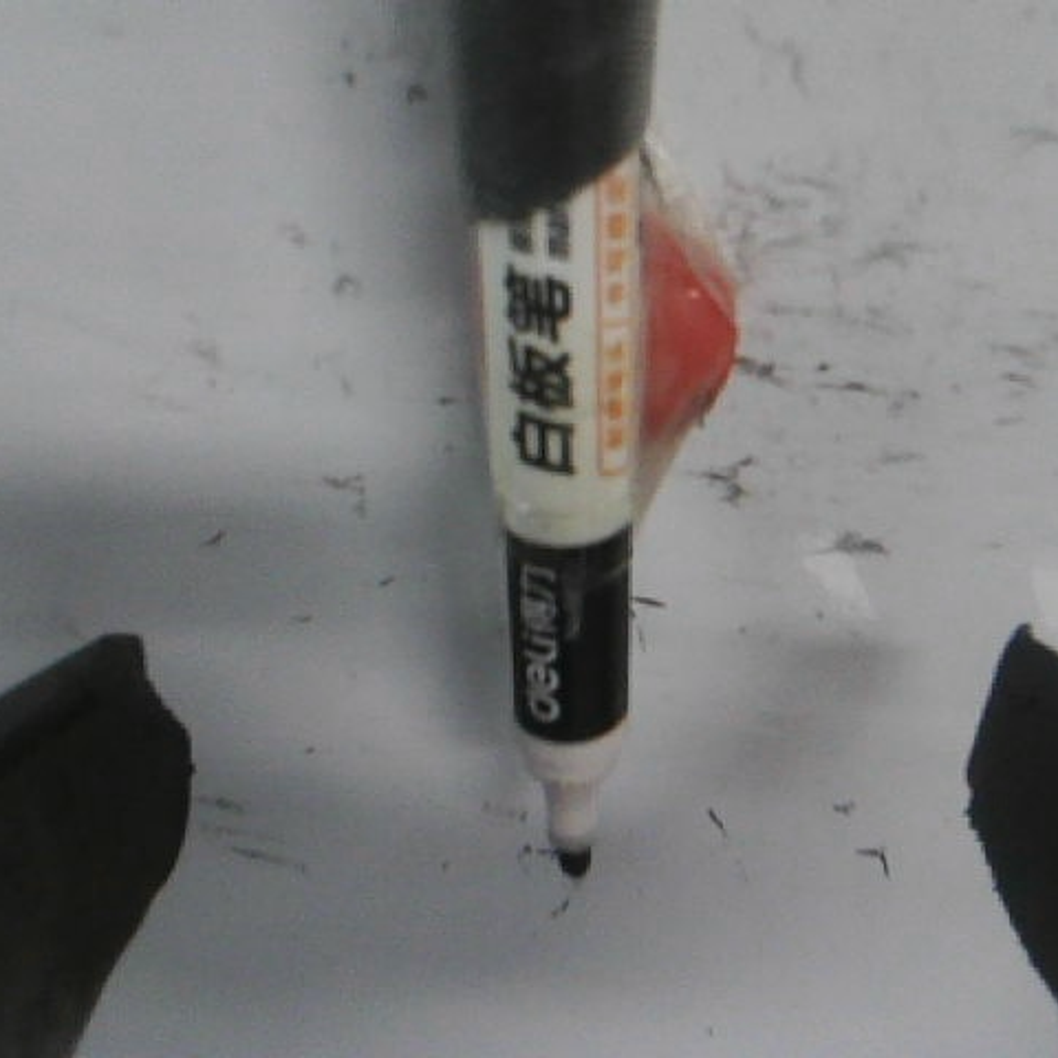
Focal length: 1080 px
How wide is the white label near x=558, y=270 from the gripper's point of view?
15 millimeters
